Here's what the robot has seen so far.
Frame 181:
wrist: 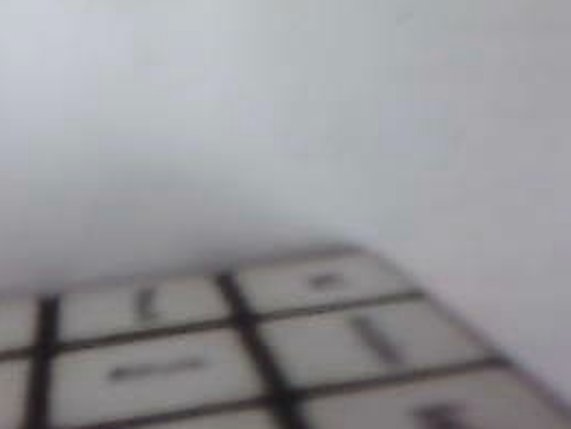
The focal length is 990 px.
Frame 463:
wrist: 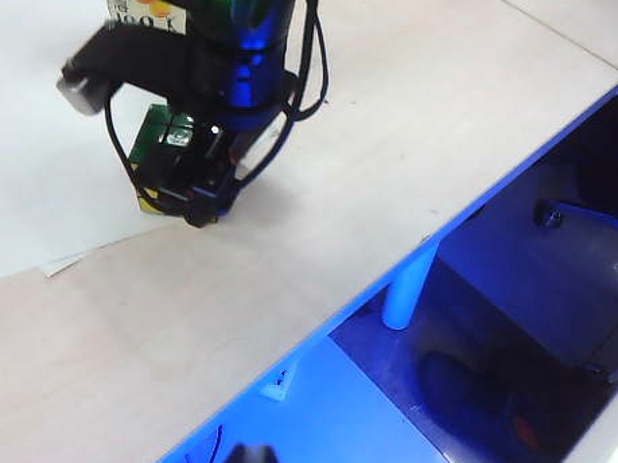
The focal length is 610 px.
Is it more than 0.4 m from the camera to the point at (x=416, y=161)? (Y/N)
Y

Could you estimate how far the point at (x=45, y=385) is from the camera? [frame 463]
Roughly 0.382 m

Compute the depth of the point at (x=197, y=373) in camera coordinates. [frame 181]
Roughly 0.083 m

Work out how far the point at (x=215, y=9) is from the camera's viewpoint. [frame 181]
Roughly 0.110 m

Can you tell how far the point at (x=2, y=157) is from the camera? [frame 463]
Roughly 0.477 m

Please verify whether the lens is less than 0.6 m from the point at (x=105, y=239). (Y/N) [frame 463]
Y

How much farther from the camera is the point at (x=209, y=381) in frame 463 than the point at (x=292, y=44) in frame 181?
0.273 m

